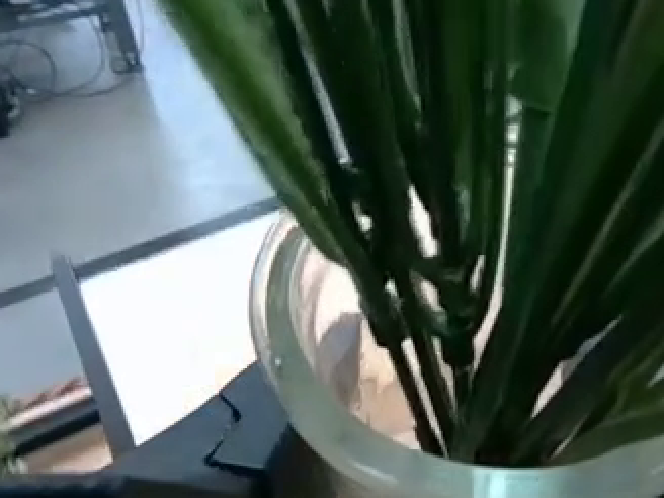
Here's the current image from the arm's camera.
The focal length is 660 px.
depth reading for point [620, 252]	59 mm
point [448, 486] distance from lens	63 mm
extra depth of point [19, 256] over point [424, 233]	2022 mm
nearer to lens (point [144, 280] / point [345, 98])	point [345, 98]
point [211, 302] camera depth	438 mm
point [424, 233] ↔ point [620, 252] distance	21 mm
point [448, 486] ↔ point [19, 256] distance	2238 mm
